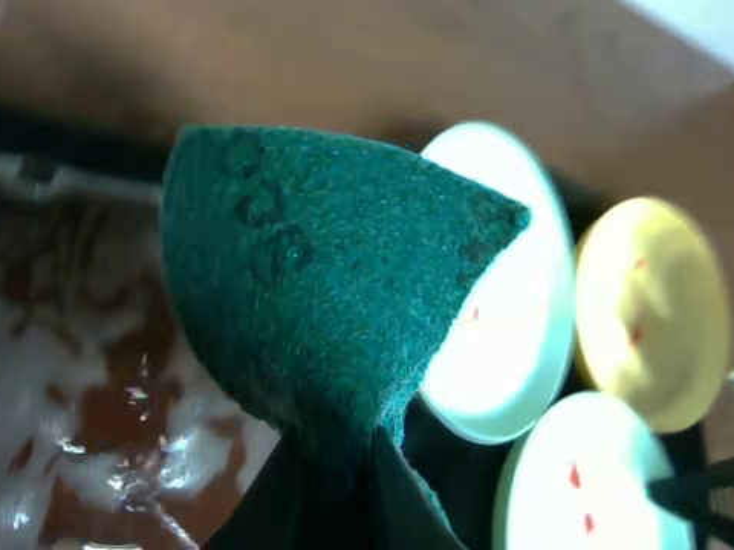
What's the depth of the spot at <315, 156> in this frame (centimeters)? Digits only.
9
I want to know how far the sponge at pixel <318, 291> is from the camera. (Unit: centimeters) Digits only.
9
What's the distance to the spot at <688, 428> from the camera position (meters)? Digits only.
0.45
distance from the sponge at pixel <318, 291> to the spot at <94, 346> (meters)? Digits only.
0.15
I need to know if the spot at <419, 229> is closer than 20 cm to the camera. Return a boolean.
True
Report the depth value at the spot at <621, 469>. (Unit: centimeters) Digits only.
37
